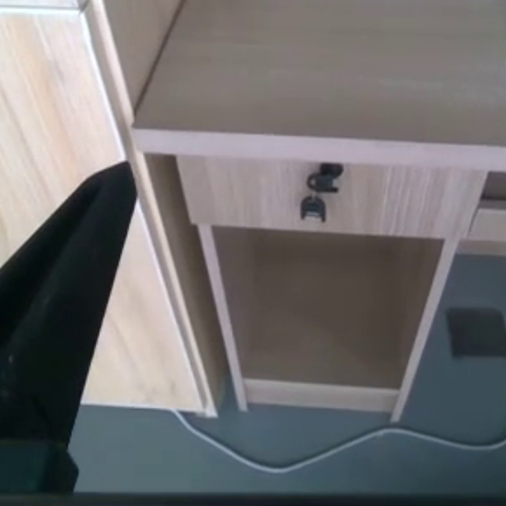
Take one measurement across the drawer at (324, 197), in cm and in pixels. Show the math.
Real size ~ 28.2 cm
Edge pixels: (186, 191), (475, 205)
Size in pixels = sqrt((475 - 186)**2 + (205 - 191)**2) = 289 px
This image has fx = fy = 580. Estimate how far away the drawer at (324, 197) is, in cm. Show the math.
Depth = focal length * real size / size in pixels = 580 * 28.2 / 289 = 56.6 cm
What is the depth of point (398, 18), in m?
0.61
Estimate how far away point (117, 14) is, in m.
0.46
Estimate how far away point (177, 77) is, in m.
0.55
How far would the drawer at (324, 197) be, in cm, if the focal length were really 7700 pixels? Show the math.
Depth = focal length * real size / size in pixels = 7700 * 28.2 / 289 = 751.3 cm
